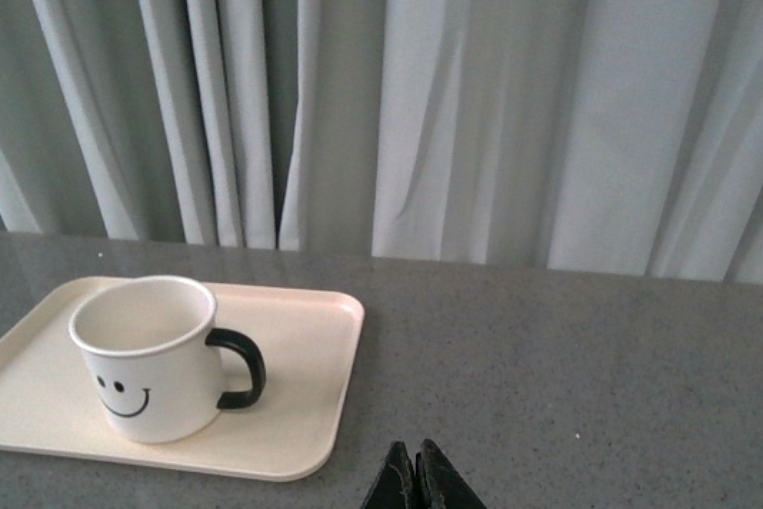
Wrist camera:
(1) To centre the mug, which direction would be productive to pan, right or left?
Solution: left
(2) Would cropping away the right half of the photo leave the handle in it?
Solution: yes
